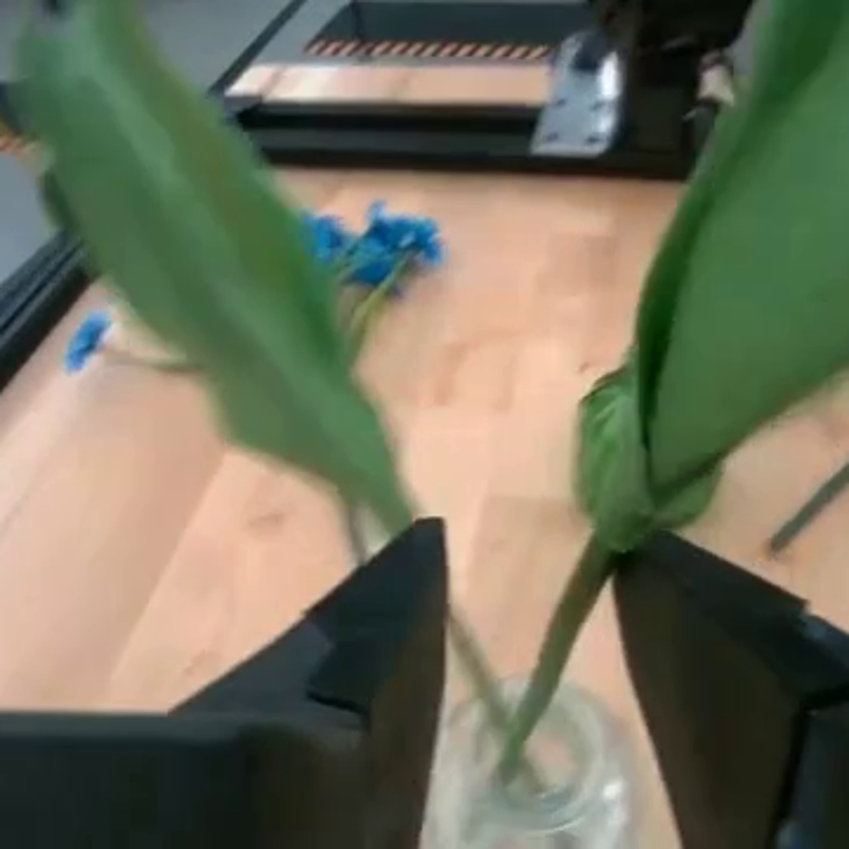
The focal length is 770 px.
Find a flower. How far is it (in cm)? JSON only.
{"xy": [97, 321], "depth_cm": 43.0}
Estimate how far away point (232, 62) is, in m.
2.909
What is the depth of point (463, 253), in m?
0.504
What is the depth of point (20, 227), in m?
2.300
